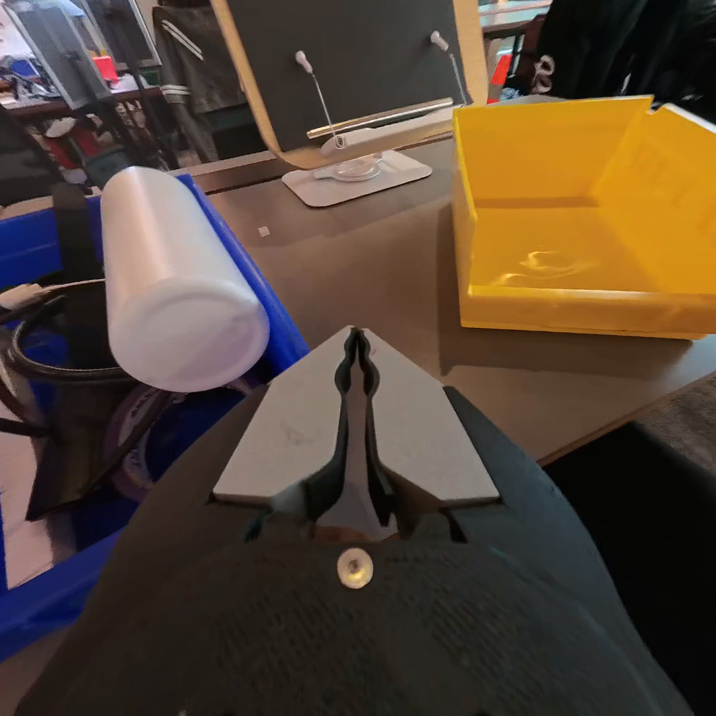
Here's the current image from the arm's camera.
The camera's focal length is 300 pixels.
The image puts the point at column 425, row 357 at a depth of 255 millimeters.
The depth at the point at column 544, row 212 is 393 millimeters.
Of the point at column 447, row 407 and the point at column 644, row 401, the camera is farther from the point at column 644, row 401.
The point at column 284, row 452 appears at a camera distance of 74 millimeters.
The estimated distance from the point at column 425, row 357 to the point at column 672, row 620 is 275 millimeters.
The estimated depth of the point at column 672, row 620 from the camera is 231 millimeters.
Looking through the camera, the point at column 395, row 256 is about 356 millimeters away.
